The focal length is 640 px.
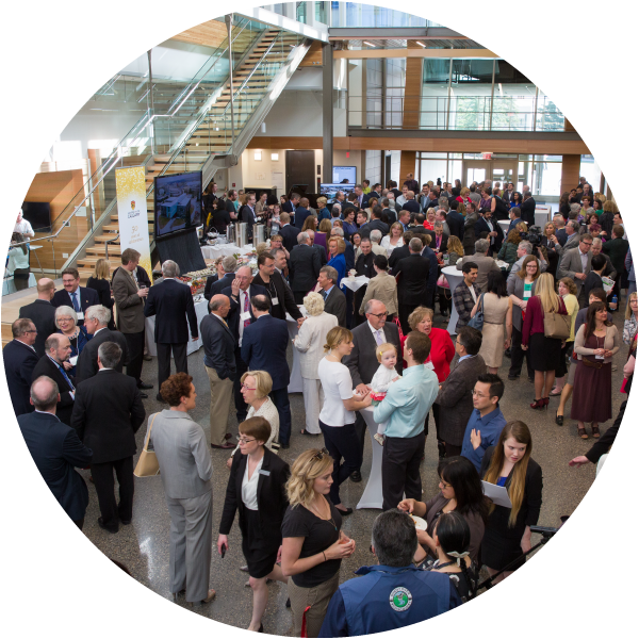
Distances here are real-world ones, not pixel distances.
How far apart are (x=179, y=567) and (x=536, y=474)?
85.8 inches

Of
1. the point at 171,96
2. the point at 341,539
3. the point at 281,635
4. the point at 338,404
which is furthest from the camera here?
the point at 171,96

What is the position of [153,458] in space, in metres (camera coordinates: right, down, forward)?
(-0.98, 0.82, 3.80)

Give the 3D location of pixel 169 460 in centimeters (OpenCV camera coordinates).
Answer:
(-86, 81, 370)

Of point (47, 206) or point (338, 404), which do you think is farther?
point (47, 206)

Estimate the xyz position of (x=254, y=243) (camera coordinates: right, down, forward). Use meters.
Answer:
(-1.24, -1.44, 12.10)

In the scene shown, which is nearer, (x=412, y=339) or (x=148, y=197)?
(x=412, y=339)

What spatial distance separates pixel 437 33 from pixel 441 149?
3.57 m

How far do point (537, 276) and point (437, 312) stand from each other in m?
3.37

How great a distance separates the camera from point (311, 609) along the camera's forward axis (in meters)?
3.13

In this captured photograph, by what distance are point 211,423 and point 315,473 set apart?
3.05 m

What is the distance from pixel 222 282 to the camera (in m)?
6.83

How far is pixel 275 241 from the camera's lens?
347 inches

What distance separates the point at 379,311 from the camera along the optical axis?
5.04 m

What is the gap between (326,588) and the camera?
3.12 metres

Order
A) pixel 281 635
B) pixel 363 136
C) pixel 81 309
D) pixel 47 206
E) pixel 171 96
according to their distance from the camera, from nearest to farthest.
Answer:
pixel 281 635 < pixel 81 309 < pixel 47 206 < pixel 171 96 < pixel 363 136

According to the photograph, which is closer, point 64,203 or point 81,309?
point 81,309

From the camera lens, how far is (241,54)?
50.0 ft

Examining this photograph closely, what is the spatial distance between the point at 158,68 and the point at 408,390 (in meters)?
11.7

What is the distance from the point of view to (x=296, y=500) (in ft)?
9.80

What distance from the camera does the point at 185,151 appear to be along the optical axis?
41.8 ft

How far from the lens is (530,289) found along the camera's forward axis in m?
7.18

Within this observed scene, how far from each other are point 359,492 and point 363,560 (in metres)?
0.94
